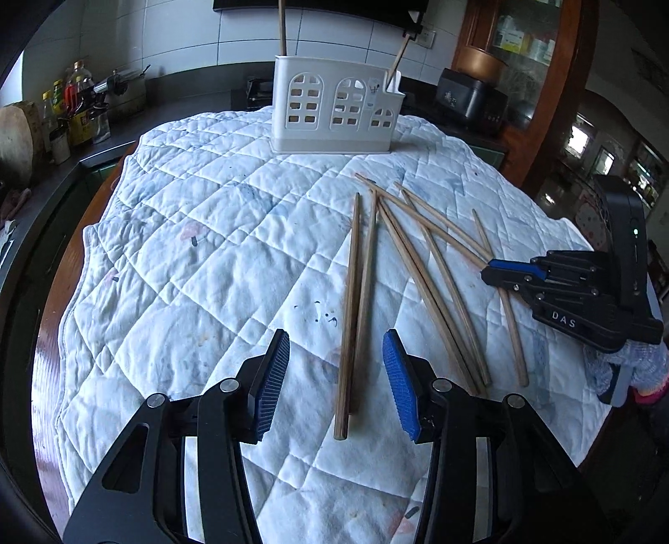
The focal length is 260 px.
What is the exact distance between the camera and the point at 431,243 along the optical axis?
0.780 feet

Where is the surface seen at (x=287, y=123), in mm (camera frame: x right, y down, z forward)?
(-68, -199, 303)

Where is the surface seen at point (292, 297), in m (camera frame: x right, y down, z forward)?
(-0.032, 0.019, 0.180)

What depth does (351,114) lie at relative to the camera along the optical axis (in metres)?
0.32

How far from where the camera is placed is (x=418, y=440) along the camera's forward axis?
0.06 meters

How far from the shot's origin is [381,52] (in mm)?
877

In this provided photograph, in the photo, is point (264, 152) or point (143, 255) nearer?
point (143, 255)

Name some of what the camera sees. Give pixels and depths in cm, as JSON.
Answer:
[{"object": "quilt", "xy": [188, 251], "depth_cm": 19.3}]

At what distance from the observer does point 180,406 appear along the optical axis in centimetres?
6.7

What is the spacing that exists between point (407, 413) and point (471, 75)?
120.7 cm

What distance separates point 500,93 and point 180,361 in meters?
1.25

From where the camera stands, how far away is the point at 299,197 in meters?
0.26

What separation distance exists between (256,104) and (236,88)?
0.38 m

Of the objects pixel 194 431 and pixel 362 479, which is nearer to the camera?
pixel 194 431

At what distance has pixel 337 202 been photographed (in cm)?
26.6

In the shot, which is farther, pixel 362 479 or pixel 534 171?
pixel 534 171

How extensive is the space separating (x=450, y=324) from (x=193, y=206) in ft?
0.87

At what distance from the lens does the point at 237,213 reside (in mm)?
233
